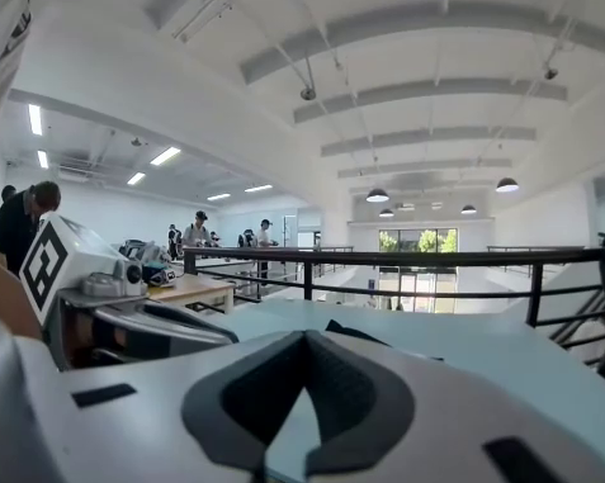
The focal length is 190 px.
Distance of pixel (261,108) from the lens in m? Reply in plain English. Answer: From where the picture was taken, pixel (261,108) is about 2.95 metres away.
Pixel (192,137) farther than pixel (420,326) by in m? Reply in plain English. Answer: The depth of pixel (192,137) exceeds that of pixel (420,326) by 1.34 metres.
depth of pixel (376,90)
(Unit: m) Reply in plain English. Answer: The picture puts pixel (376,90) at a depth of 2.78 metres.
does the camera sit more than 1 metre from pixel (467,102)
True or false? Answer: true
